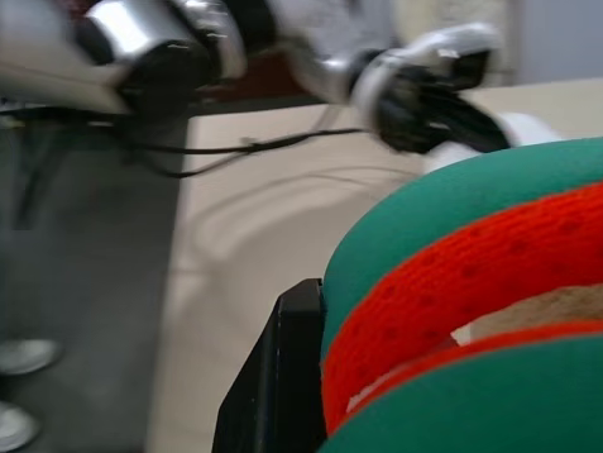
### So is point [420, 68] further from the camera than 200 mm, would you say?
Yes

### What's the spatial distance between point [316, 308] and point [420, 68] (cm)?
32.0 cm

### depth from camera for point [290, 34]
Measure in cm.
38.6 cm

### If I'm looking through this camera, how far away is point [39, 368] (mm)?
990 mm

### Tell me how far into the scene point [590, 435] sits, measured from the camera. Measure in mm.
44 mm

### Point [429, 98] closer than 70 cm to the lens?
Yes

